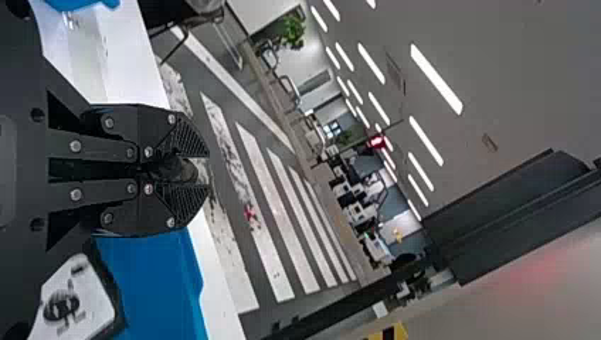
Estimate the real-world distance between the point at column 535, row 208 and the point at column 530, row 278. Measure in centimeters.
Estimated: 82.0 centimeters.
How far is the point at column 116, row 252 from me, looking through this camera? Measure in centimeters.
That's 30.3 centimeters.
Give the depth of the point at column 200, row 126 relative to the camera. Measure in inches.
Estimated at 108.7 inches.
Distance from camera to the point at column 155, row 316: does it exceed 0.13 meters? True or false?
True
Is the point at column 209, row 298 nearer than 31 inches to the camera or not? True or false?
True
